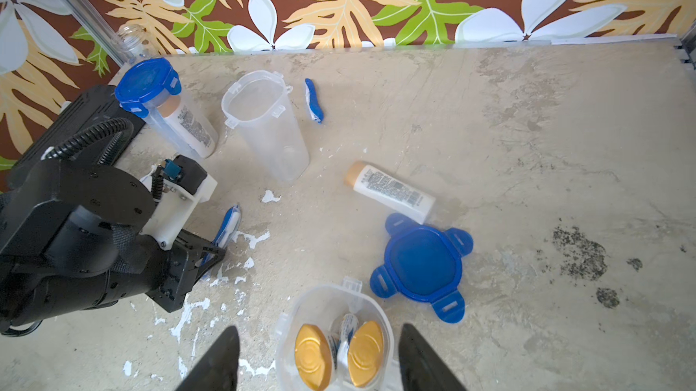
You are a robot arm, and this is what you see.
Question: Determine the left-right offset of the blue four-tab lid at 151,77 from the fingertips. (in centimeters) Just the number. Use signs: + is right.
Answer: -23.5

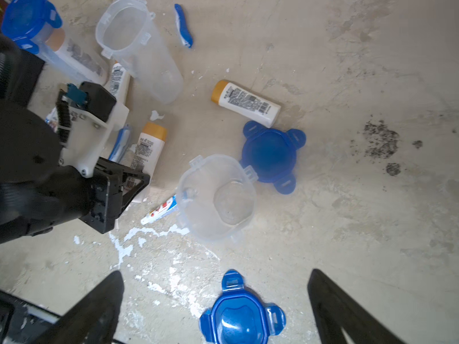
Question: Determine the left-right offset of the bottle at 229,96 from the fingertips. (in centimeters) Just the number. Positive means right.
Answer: 2.4

